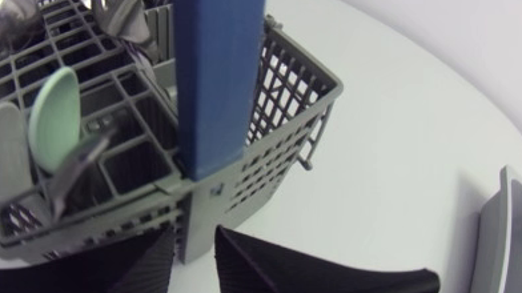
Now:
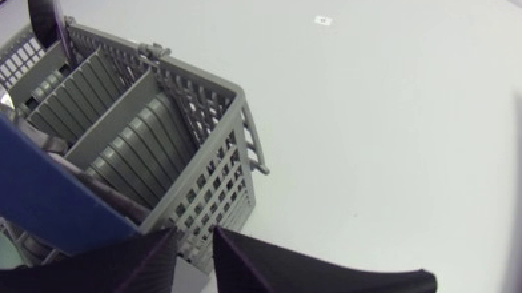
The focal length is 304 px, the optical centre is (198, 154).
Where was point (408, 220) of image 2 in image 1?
hidden
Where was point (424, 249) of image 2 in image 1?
out of view
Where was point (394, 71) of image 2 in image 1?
[342, 130]
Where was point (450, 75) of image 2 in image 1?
[397, 144]
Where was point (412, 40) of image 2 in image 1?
[366, 103]
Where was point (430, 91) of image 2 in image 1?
[374, 156]
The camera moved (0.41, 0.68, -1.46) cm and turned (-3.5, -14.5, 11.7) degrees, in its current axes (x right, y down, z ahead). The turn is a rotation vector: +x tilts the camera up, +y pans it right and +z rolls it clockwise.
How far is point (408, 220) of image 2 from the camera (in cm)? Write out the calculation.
Same point in image 1: hidden, so can't triangulate
Depth: about 17.4 cm
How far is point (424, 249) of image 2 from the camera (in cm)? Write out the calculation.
Same point in image 1: out of view, so can't triangulate
Depth: about 16.0 cm
